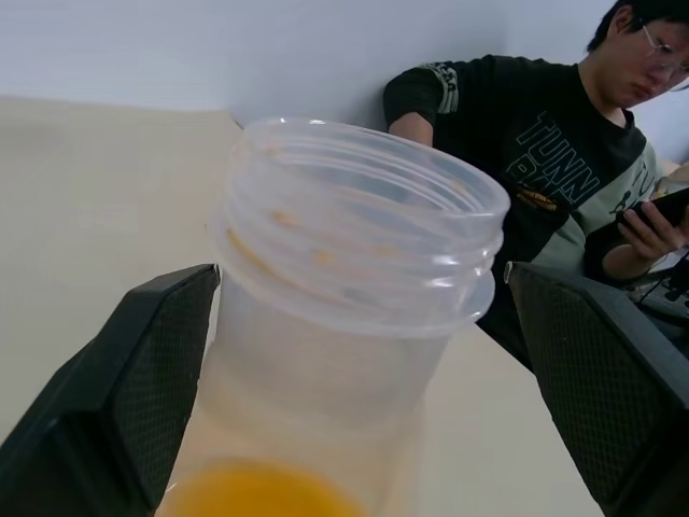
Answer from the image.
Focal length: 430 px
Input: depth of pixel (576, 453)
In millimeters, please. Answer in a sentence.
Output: The distance from the camera to pixel (576, 453) is 74 millimeters.
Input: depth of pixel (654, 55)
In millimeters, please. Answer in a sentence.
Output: The distance from the camera to pixel (654, 55) is 792 millimeters.
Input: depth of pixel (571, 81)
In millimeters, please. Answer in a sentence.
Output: The distance from the camera to pixel (571, 81) is 888 millimeters.
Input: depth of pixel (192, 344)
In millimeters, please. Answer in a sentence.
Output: The distance from the camera to pixel (192, 344) is 83 millimeters.
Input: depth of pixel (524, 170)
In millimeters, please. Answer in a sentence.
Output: The distance from the camera to pixel (524, 170) is 911 millimeters.
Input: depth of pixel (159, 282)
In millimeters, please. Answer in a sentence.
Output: The distance from the camera to pixel (159, 282) is 83 millimeters.
